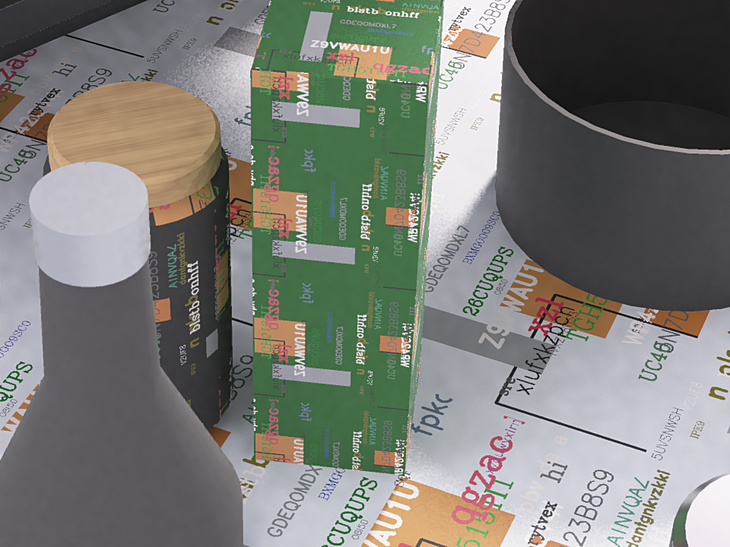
What distance separates the box at pixel (x=341, y=226) from the camera? Answer: Roughly 75.9 cm.
What distance separates the point at (x=570, y=48) from the camera? Answer: Roughly 101.3 cm.
What distance separates the point at (x=564, y=165) from the camera? Answer: Roughly 90.2 cm.
What distance separates the point at (x=33, y=384) from the camera? Answer: Roughly 88.1 cm.
What distance separates the point at (x=579, y=141) from the camera? Answer: Roughly 88.7 cm.
What distance separates the point at (x=620, y=4) from the camera? Answer: Roughly 100.9 cm.
Pick the farther one: the point at (x=302, y=241) or the point at (x=588, y=320). Answer: The point at (x=588, y=320).
